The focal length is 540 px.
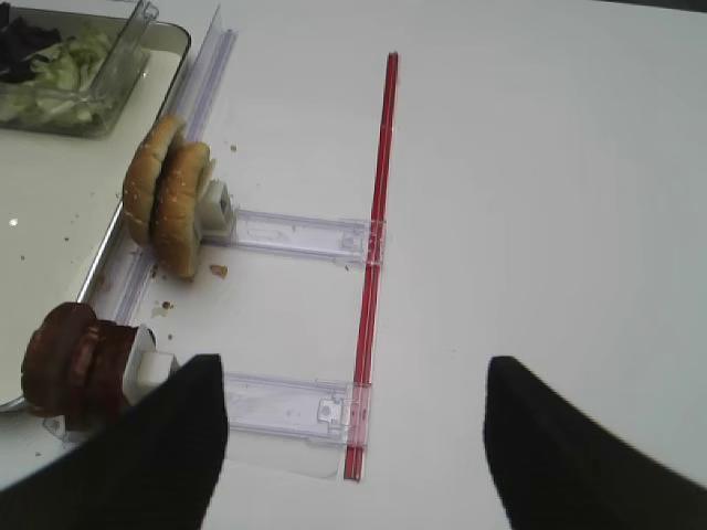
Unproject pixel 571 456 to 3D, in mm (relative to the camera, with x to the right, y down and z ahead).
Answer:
(31, 30, 79)

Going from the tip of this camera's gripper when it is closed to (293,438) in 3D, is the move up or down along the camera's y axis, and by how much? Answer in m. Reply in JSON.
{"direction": "down", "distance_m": 0.083}

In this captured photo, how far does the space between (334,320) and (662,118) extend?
379 mm

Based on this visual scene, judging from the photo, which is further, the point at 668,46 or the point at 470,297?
the point at 668,46

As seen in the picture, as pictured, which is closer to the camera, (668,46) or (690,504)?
(690,504)

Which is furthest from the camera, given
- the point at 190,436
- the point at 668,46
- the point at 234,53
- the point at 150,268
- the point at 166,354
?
the point at 668,46

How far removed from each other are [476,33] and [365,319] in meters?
0.361

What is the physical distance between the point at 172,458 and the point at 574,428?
0.066 metres

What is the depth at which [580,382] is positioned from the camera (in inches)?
14.25

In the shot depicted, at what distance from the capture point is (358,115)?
49.3 centimetres

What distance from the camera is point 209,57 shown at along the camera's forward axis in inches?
20.57

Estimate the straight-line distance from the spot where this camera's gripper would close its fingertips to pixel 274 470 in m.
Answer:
0.227

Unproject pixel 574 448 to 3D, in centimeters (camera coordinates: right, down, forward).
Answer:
(3.2, 3.0, 8.1)

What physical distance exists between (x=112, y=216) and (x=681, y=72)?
0.559 m

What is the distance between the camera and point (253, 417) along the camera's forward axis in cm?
33.4

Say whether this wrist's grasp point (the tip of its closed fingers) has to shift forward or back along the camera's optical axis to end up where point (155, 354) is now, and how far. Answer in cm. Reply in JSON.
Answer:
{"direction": "forward", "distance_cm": 18.8}

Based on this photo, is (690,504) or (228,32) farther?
(228,32)

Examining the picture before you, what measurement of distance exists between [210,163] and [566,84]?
0.365 meters

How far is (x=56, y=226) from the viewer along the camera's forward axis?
0.401 meters

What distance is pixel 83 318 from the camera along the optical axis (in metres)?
0.299

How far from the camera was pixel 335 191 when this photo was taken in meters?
0.440

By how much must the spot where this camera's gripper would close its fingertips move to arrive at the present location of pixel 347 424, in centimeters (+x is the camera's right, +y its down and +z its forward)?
(-0.6, 7.7, 21.7)

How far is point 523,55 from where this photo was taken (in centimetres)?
55.8

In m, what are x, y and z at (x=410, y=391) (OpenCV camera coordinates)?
(0.035, 0.093, 0.351)

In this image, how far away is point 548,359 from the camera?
370mm

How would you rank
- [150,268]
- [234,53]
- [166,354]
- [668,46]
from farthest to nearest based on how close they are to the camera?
1. [668,46]
2. [234,53]
3. [150,268]
4. [166,354]

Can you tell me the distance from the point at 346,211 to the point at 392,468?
0.642ft
